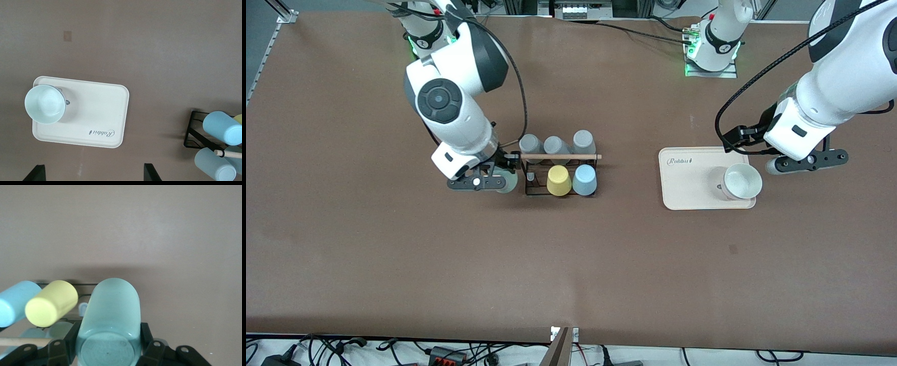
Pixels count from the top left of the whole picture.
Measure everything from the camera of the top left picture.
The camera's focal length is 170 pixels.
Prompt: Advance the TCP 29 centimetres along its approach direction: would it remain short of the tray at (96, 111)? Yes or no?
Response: Yes

